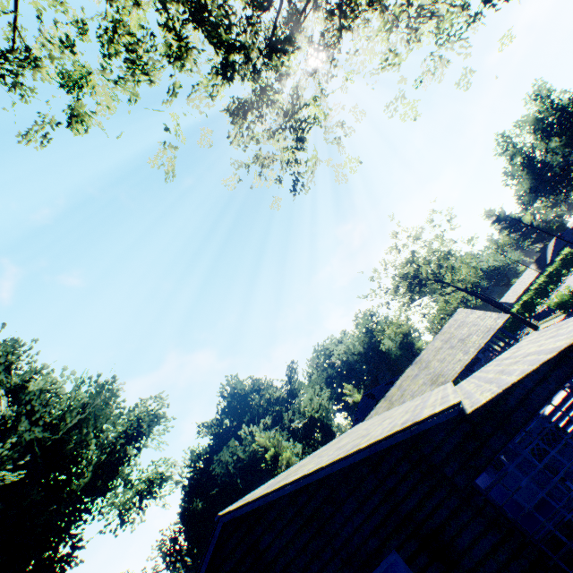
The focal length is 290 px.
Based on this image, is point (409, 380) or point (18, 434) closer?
point (409, 380)

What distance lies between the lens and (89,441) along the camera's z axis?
27.0 meters

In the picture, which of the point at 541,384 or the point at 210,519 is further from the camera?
the point at 210,519

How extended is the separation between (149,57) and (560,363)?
12.8m

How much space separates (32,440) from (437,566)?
32.0 meters

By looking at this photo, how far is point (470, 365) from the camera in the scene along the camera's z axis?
66.4 meters

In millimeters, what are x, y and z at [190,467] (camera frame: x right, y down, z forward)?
(-15831, 29821, 47125)

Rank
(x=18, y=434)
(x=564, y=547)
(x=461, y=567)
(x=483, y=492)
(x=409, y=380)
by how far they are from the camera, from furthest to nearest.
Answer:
(x=18, y=434)
(x=409, y=380)
(x=483, y=492)
(x=461, y=567)
(x=564, y=547)

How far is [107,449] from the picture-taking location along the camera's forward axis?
29625 mm

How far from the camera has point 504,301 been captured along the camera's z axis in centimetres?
7088

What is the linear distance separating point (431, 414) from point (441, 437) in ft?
1.56

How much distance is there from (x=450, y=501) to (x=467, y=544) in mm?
714

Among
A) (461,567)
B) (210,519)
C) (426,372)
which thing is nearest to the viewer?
(461,567)

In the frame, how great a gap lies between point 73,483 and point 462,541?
107ft

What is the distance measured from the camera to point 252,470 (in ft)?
125

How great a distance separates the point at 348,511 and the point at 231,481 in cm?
3855

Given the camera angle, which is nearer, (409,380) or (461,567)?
(461,567)

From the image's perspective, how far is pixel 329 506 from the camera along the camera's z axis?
273 inches

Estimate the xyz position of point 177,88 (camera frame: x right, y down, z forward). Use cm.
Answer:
(-297, -542, 783)

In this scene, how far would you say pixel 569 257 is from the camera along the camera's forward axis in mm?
53688

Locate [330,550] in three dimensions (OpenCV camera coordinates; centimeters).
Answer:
(104, 617, 670)

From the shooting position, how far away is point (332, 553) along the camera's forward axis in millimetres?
6668

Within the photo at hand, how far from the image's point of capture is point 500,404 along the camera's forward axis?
5535 mm
